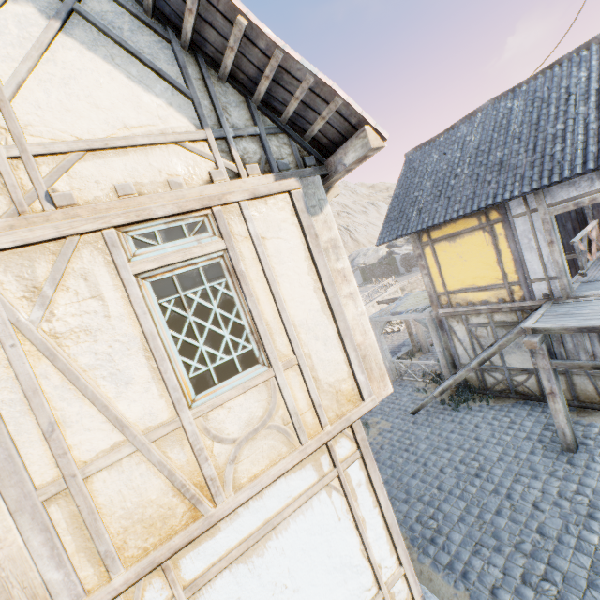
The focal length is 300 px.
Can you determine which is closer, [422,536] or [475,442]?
[422,536]

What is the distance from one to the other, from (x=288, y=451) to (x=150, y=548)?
4.72ft

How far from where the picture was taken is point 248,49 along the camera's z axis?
3.01m

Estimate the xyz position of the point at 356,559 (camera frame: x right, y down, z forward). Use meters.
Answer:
(0.72, 3.28, 3.79)

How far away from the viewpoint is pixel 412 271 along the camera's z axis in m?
45.4

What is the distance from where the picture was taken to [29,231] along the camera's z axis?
7.72ft

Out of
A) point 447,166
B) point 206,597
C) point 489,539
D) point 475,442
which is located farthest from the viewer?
point 447,166

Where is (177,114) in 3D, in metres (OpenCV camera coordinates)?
(-1.27, -1.93, 3.12)

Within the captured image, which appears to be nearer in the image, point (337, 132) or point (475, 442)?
point (337, 132)

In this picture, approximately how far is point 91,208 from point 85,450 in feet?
6.71

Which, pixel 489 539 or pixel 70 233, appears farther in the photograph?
pixel 489 539

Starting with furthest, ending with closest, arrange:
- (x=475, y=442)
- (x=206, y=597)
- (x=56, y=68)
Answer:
1. (x=475, y=442)
2. (x=206, y=597)
3. (x=56, y=68)

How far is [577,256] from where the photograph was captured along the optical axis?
8.73m

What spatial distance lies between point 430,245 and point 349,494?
8146 mm

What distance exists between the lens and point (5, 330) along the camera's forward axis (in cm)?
225

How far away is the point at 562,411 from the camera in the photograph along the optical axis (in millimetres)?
6660

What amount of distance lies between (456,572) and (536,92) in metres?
11.5

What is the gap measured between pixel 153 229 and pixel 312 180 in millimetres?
1970

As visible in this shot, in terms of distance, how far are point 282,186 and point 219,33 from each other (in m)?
1.54

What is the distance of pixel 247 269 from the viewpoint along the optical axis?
323cm

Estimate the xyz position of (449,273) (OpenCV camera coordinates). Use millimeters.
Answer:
(4782, -854, 9594)

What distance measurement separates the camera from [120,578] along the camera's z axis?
7.99 feet

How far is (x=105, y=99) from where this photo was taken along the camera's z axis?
282cm
